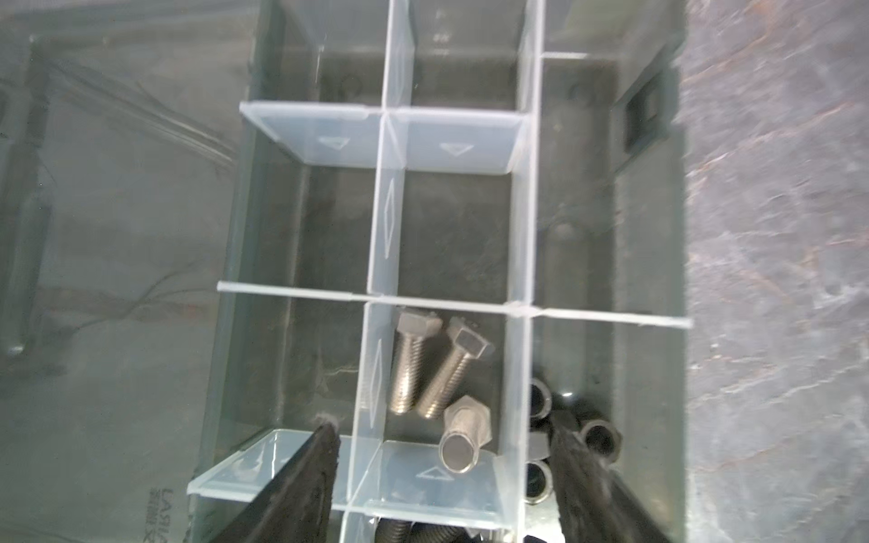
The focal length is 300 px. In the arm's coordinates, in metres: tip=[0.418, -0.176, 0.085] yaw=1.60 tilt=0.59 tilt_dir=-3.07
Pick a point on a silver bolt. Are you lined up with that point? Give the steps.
Silver bolt: at (472, 345)
Going straight down, the gripper lands at: (445, 388)
Gap right in the image ≈ 0.014 m
Gap up in the image ≈ 0.021 m
Image right, in the arm's axes = (cos(yaw), sin(yaw)) = (cos(1.60), sin(1.60)) = (-0.029, 1.000)
Image up, in the arm's axes = (-sin(yaw), cos(yaw)) = (-1.000, -0.029)
Move = gap right × image right + gap up × image up = 0.014 × (-0.029, 1.000) + 0.021 × (-1.000, -0.029) = (-0.021, 0.013) m
Goal = tip + move = (0.418, -0.176) + (-0.021, 0.013) = (0.397, -0.163) m
Length of the move = √((-0.021)² + 0.013²) = 0.025 m
Lined up (within 0.02 m)? 0.025 ≥ 0.02, so no
